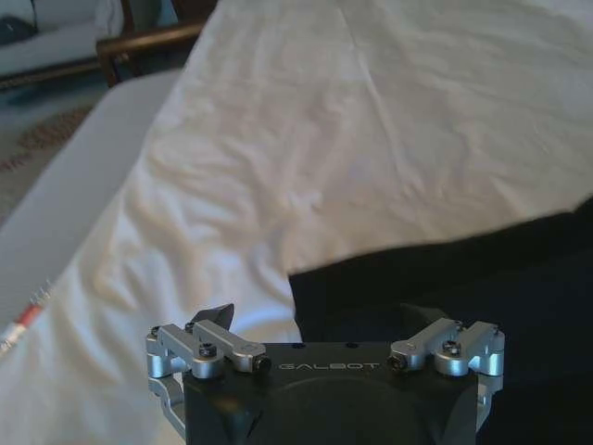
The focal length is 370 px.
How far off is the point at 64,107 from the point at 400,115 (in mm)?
2882

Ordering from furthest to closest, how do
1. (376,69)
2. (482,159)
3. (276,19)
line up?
(276,19) → (376,69) → (482,159)

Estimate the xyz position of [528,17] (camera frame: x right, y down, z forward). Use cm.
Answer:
(43.7, -39.9, 68.9)

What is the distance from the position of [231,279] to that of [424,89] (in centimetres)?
41.6

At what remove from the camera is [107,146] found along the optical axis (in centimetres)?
101.6

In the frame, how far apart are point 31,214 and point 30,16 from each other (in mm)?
3001

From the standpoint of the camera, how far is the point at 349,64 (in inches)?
25.97

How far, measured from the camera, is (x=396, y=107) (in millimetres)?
517

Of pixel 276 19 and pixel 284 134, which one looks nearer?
pixel 284 134

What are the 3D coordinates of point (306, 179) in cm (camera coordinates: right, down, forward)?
(1.0, -5.9, 44.5)

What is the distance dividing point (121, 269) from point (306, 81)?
45.9 cm

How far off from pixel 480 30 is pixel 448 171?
17.30 inches

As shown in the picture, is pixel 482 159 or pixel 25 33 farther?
pixel 25 33

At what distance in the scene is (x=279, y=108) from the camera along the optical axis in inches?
23.10

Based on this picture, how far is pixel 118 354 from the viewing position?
1.019 ft

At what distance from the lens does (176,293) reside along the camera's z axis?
1.174 ft

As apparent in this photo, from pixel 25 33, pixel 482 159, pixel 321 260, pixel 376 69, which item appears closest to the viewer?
pixel 321 260

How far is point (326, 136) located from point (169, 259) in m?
0.26

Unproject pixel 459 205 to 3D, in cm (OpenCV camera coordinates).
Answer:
(16.7, -2.3, 37.8)

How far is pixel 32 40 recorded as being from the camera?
2.62 m

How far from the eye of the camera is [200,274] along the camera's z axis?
14.54 inches

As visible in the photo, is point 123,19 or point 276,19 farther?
point 123,19

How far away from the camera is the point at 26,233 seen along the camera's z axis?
780mm
